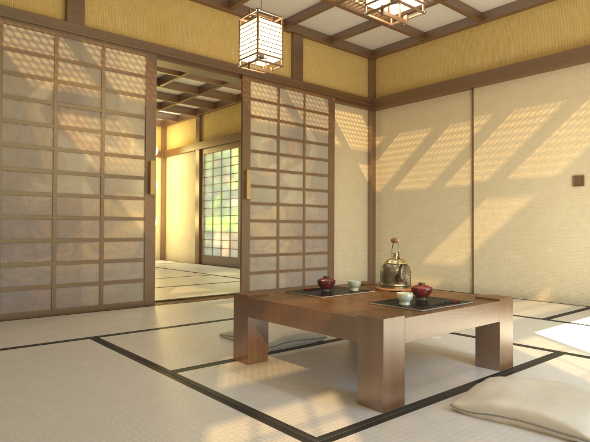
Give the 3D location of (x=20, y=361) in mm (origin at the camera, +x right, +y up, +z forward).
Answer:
(-1403, -720, 2612)

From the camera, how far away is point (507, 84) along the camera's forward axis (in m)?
5.27

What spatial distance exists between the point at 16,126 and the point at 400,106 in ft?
14.0

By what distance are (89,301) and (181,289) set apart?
1604mm

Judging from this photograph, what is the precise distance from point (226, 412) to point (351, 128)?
16.3 ft

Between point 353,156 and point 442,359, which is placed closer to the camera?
point 442,359

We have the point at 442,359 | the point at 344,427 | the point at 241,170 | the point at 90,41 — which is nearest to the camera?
the point at 344,427

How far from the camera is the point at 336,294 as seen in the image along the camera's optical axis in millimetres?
2644

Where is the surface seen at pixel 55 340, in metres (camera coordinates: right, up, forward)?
(-1.45, -0.73, 3.09)

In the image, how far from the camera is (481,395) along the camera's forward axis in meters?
1.91

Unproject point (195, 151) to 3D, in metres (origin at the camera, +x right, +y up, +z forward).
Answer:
(-1.98, 1.39, 10.13)

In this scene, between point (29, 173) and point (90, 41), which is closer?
point (29, 173)

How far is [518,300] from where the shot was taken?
497cm

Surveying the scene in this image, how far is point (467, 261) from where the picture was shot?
5613 millimetres

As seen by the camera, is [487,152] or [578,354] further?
[487,152]

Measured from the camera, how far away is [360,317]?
199cm

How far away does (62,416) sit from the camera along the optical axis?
1857mm

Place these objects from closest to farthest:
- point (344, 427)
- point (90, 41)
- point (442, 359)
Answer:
point (344, 427)
point (442, 359)
point (90, 41)

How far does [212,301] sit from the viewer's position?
481 centimetres

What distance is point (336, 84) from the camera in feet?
20.5

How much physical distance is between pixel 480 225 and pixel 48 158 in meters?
4.22

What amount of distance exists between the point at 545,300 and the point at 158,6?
462 cm

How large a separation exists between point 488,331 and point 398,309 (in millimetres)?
624
